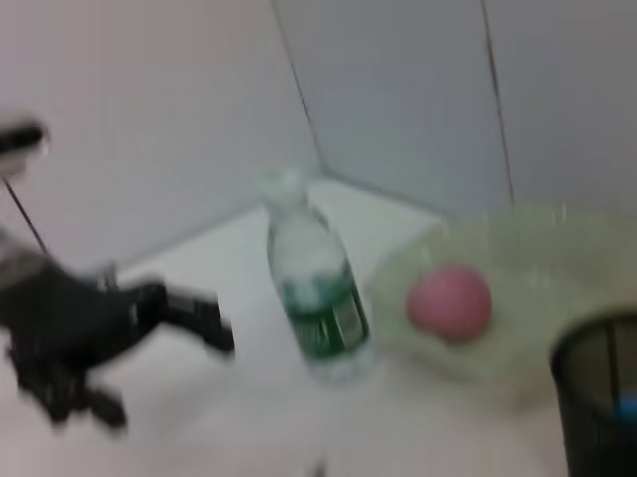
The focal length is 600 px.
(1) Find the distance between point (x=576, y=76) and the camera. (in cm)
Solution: 45.4 centimetres.
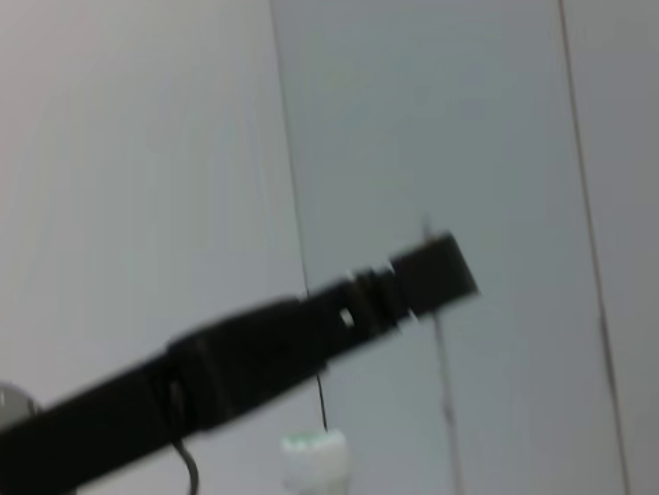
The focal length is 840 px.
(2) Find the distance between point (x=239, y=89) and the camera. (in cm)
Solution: 84.8 centimetres.
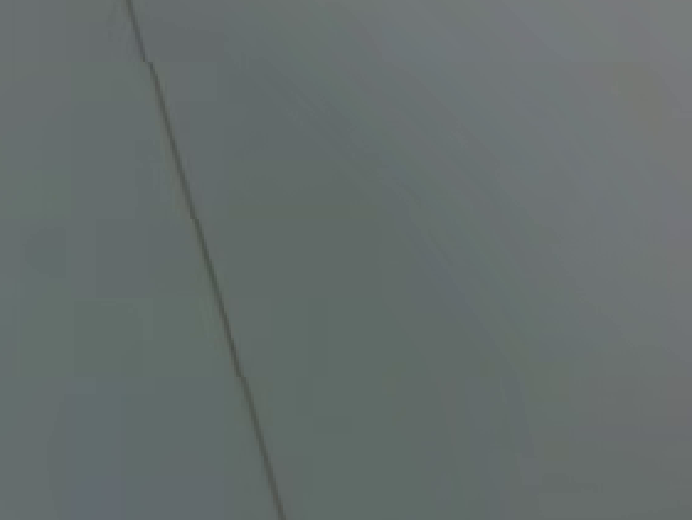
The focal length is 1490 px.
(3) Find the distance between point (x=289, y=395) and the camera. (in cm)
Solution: 51.6 centimetres.
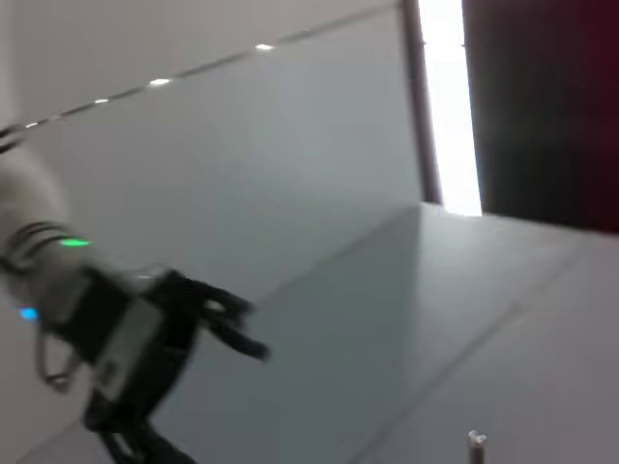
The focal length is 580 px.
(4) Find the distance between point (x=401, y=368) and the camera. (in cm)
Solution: 77.0 centimetres.
